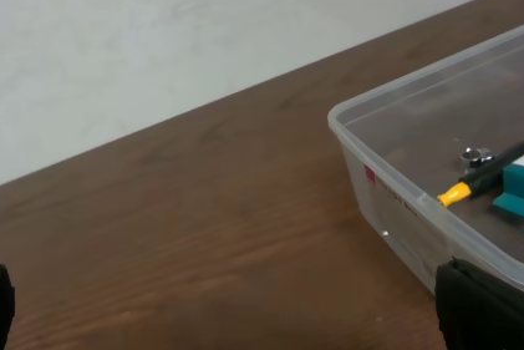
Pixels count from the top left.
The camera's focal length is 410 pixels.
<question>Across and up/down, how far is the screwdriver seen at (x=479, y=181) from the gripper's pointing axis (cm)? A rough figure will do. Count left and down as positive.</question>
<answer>(-18, 9)</answer>
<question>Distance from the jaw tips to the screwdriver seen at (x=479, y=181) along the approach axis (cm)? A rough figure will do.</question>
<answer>19</answer>
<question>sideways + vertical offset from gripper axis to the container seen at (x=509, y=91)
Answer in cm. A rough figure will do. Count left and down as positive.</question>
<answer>(-23, 4)</answer>
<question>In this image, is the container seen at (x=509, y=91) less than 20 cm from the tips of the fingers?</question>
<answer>nope</answer>
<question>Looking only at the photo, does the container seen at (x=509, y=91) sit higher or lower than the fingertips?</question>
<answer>higher</answer>
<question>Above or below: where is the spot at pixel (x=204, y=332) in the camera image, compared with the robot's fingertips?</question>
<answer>below</answer>
